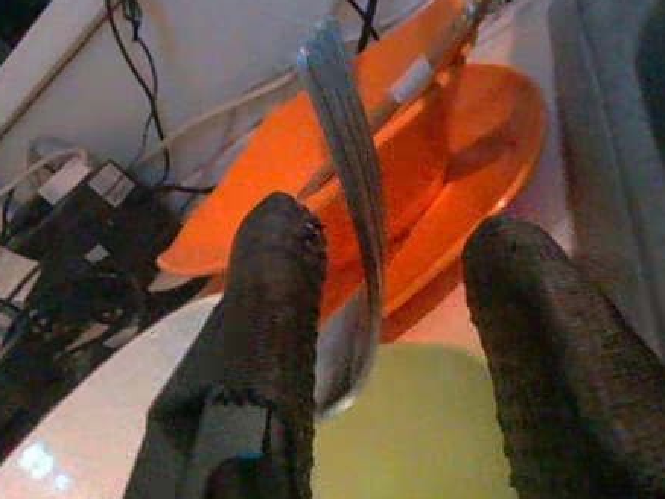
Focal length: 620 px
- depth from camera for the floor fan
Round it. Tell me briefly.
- This photo doesn't show any floor fan.
- Please tell me the depth of the spot at pixel (505, 37) as seen from the camera. Round it. Answer in a sentence.
- Measured from the camera, the spot at pixel (505, 37) is 15 inches away.
- Where in the image do you see a thin metal utensil, and how far from the camera (in inches)?
- (349, 195), 4 inches
